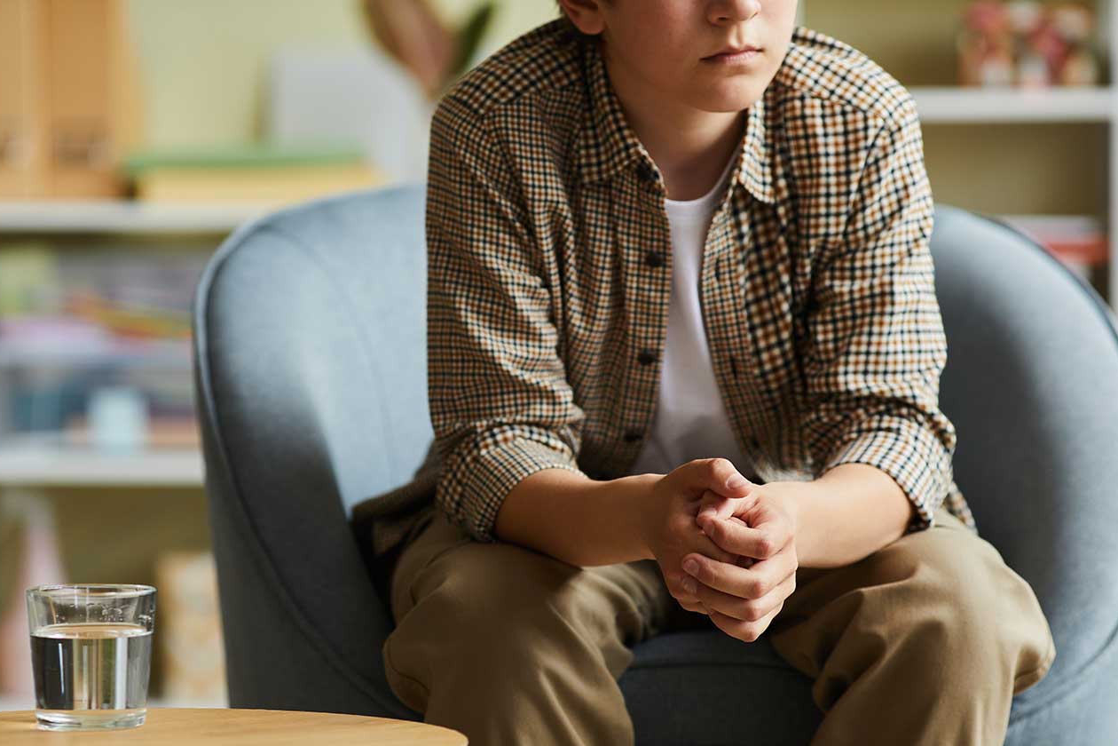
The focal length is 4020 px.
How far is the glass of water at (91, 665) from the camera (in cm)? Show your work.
Edges: (88, 584), (88, 729)
Real size ≈ 10.5 cm
Size in the image = 729 − 584 = 145 px
Distance = focal length × real size / size in the image = 4020 × 10.5 / 145 = 291.1 cm
